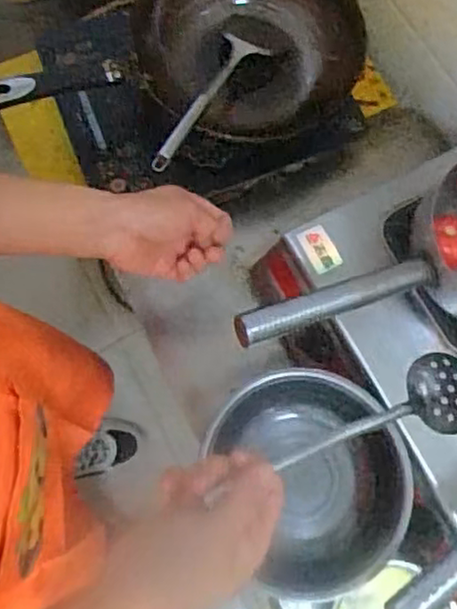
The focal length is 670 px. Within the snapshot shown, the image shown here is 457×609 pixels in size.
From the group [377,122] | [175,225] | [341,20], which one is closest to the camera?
[175,225]

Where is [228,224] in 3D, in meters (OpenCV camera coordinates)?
(0.000, -0.077, 0.631)

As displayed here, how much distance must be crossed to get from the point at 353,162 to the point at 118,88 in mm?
345

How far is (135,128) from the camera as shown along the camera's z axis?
80.0 centimetres

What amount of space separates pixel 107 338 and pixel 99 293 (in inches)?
4.11

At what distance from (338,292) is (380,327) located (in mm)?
170

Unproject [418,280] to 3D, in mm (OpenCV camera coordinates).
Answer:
(190, -26, 677)

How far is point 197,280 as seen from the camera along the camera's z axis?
0.842 m

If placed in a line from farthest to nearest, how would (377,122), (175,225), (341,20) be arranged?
(377,122) → (341,20) → (175,225)

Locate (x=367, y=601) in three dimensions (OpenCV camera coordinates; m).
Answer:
(0.152, 0.318, 0.802)

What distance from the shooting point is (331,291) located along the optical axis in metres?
0.647

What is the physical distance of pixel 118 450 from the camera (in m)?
1.475

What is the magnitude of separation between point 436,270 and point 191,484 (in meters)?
0.348

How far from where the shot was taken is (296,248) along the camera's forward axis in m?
0.766

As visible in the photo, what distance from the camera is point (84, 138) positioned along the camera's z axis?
830 mm

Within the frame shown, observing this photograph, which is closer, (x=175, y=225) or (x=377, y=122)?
(x=175, y=225)

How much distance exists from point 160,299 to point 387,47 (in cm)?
48.7

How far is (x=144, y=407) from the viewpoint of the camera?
1.564 metres

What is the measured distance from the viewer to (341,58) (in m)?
0.826

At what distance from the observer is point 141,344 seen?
1.565m

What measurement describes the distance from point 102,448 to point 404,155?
35.61 inches
